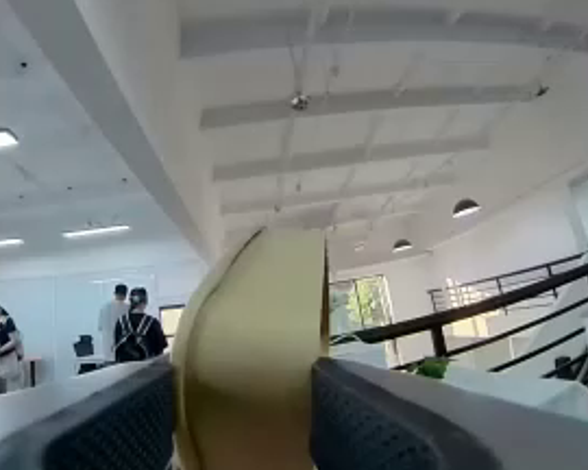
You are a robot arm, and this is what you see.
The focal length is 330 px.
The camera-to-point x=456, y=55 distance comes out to 3.80 meters.
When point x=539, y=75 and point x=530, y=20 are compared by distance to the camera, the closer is point x=530, y=20.
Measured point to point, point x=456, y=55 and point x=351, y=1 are 1.95 meters apart.
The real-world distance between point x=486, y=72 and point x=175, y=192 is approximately 4.71 meters.
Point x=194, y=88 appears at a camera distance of 3.49 meters.
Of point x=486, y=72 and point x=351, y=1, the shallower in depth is point x=351, y=1.
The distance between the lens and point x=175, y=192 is 2.42 meters.
